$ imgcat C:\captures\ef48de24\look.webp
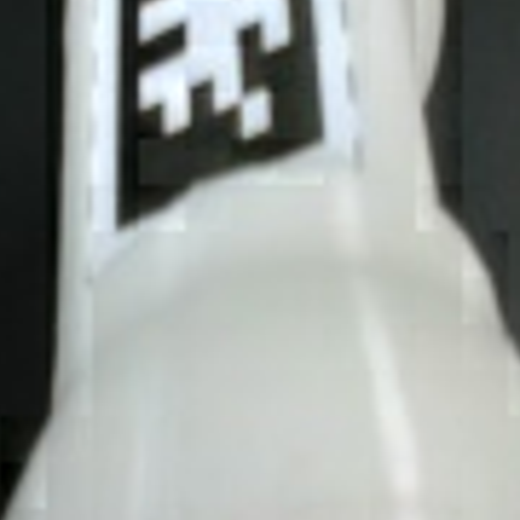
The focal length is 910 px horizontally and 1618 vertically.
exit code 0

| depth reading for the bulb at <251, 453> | 7 centimeters |
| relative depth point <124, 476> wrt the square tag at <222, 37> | -2 centimeters |
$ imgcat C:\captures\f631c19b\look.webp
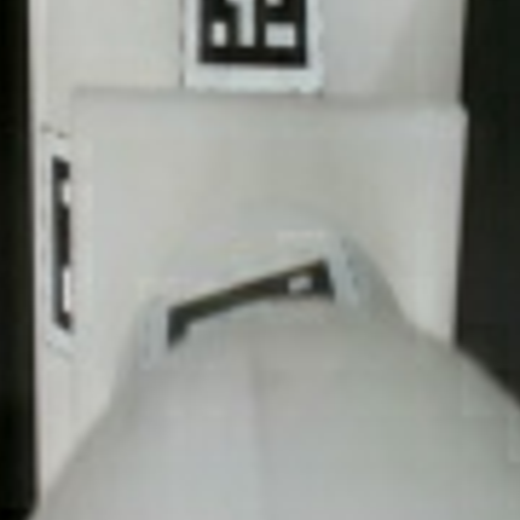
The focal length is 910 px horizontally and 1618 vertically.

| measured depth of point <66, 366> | 19 centimeters |
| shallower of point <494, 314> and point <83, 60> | point <83, 60> |
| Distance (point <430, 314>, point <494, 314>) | 7 centimeters |
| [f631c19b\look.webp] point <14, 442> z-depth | 20 centimeters |
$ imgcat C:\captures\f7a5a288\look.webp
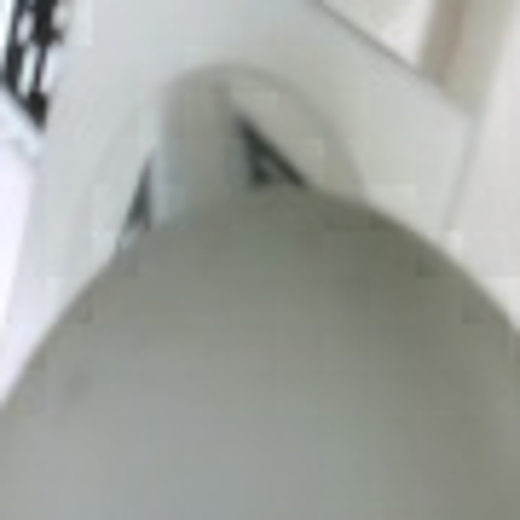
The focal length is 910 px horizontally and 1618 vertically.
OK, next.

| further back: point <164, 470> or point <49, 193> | point <49, 193> |
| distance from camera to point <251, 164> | 10 centimeters |
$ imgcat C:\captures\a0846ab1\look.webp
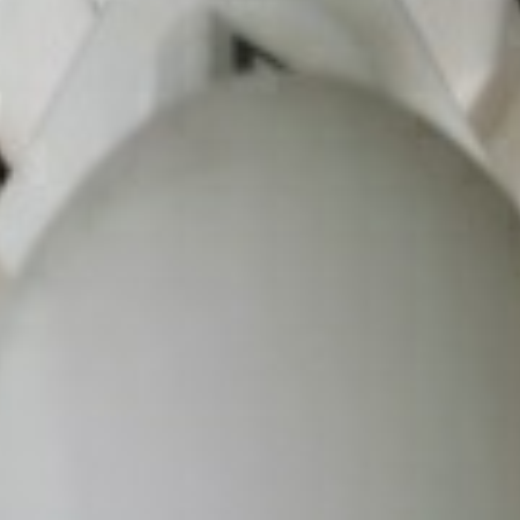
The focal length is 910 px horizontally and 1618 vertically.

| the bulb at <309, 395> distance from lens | 6 centimeters |
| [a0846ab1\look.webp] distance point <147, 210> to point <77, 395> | 1 centimeter |
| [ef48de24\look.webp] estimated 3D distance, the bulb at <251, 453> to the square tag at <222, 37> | 3 centimeters |
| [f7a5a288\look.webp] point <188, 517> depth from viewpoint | 6 centimeters |
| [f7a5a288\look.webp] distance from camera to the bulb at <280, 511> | 6 centimeters |
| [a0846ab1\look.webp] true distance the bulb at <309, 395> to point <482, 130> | 13 centimeters |
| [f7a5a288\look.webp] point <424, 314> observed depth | 7 centimeters |
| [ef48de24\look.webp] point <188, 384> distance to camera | 7 centimeters |
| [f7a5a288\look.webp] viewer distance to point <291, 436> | 6 centimeters |
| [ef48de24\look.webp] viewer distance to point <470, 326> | 7 centimeters |
